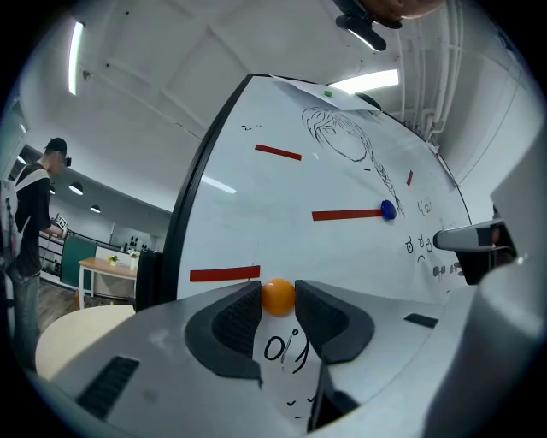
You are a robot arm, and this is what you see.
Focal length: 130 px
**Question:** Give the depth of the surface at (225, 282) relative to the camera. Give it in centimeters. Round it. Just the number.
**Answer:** 10

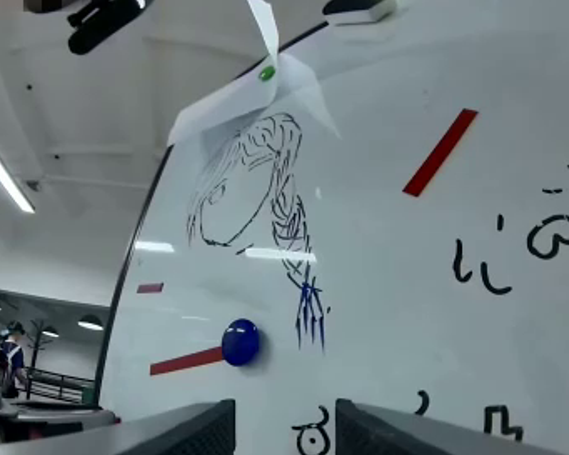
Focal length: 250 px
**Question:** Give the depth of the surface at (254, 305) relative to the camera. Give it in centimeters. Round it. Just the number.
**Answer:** 16

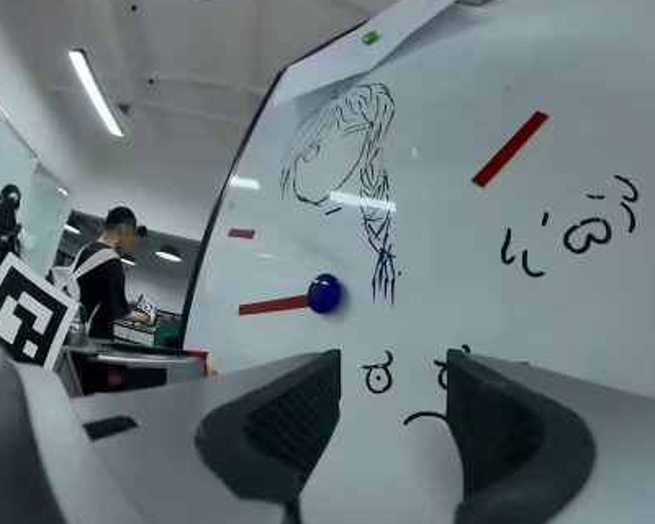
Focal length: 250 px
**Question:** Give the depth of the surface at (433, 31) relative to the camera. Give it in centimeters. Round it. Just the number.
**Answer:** 22

